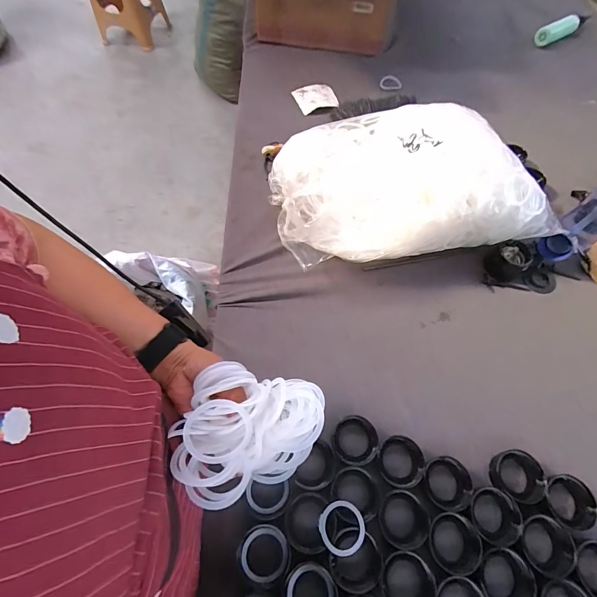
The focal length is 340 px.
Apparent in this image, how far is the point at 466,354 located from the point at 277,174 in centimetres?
49.3

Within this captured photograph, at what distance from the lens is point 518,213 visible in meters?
0.60

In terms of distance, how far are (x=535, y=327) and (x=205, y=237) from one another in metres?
1.48

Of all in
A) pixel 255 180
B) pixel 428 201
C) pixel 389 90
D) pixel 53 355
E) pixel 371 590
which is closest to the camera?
pixel 53 355

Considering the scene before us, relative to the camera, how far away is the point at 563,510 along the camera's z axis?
51.1 cm

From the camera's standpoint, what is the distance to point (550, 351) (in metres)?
0.64

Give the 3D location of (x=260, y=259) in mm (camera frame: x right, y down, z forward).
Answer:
(-74, -76, 675)

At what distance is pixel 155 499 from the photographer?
25.3cm

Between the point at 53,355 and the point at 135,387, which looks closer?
the point at 53,355

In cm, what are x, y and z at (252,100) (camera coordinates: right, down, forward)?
(-13.9, -60.3, 105.3)

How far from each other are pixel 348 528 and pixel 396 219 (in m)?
0.48

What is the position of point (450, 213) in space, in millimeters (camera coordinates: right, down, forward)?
(255, -143, 578)

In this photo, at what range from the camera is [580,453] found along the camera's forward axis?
57.3 cm

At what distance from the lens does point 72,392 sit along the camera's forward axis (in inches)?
7.83

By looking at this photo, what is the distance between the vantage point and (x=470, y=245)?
2.178 feet

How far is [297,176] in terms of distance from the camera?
2.208 ft

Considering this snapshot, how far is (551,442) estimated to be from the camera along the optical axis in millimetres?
576

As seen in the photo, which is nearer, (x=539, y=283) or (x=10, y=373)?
(x=10, y=373)

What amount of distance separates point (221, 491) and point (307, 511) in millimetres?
232

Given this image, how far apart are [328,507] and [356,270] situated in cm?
39.3

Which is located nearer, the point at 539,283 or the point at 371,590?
the point at 371,590

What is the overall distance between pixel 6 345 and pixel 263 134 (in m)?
1.09

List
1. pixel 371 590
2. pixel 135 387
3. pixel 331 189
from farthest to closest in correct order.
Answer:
pixel 331 189, pixel 371 590, pixel 135 387
